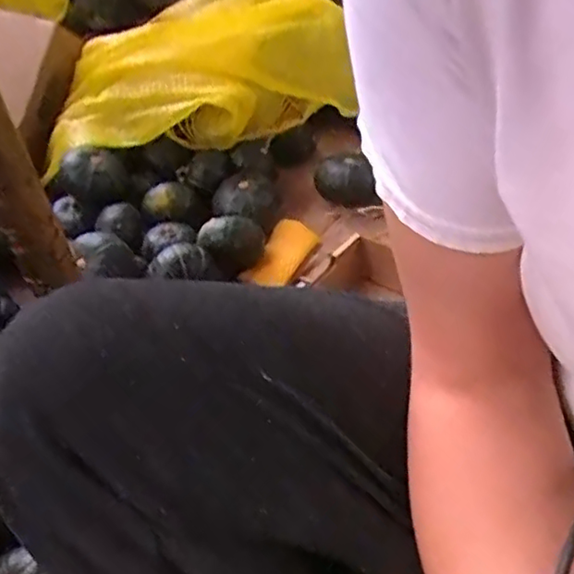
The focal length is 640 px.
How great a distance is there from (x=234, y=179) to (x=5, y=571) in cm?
56.3

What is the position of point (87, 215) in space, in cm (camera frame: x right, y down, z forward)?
(-27.7, -9.9, 89.3)

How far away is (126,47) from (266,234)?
37.9 cm

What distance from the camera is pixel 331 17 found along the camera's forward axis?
0.986 meters

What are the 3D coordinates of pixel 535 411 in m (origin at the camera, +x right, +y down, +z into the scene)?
(0.120, 0.060, 0.309)

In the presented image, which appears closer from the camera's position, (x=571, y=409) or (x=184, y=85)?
(x=571, y=409)

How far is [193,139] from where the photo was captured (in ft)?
3.137

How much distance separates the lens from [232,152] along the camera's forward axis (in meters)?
0.988

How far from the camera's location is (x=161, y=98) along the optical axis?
3.050 feet

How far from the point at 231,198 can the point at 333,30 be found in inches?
12.95

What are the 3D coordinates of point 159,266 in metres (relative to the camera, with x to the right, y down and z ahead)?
(-0.156, -0.025, 0.787)

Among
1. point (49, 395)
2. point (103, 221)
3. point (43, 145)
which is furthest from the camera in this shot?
point (43, 145)

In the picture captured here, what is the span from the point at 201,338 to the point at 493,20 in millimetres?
208

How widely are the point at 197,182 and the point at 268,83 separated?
7.28 inches

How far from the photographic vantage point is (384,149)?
0.866 ft

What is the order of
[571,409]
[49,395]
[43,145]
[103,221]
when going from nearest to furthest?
[49,395] → [571,409] → [103,221] → [43,145]

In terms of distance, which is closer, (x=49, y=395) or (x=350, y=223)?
(x=49, y=395)

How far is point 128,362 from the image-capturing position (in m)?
0.311

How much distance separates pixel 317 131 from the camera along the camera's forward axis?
3.235ft

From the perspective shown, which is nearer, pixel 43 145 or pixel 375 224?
pixel 375 224

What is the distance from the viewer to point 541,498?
289 millimetres

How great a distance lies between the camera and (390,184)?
0.269 metres

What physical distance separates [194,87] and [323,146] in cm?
21.1
